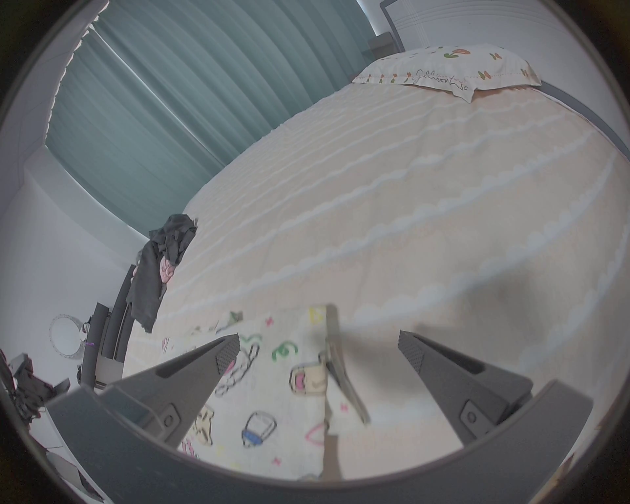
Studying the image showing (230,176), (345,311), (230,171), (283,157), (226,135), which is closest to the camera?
(345,311)

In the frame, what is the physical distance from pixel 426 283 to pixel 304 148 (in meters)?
0.440

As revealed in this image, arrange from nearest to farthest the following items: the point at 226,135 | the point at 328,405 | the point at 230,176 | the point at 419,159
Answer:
the point at 328,405 → the point at 419,159 → the point at 230,176 → the point at 226,135

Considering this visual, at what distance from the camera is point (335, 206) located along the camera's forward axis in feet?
0.727

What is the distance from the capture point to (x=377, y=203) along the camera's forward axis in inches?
7.39

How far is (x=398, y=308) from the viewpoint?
12.3cm

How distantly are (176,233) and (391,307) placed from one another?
0.721 m

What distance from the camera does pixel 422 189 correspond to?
164 millimetres

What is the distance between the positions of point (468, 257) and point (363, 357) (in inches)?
4.64

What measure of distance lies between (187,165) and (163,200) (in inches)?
22.89

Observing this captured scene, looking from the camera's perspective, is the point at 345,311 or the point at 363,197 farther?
the point at 363,197

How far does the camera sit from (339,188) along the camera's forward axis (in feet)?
0.778

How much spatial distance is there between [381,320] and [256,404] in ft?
0.403

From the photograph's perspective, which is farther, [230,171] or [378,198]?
[230,171]

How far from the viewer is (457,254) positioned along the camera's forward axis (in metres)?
0.117

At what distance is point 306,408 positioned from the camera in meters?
0.097

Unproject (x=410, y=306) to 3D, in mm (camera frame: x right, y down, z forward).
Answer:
(75, 42, 119)

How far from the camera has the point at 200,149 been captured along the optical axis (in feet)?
3.892

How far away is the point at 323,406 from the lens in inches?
3.74

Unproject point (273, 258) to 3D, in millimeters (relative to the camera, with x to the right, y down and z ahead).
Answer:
(-56, 8, 232)

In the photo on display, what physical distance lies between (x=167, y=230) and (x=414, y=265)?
0.772m

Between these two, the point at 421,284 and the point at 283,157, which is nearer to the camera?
the point at 421,284

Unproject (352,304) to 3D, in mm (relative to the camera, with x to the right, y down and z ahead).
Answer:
(34, 46, 145)
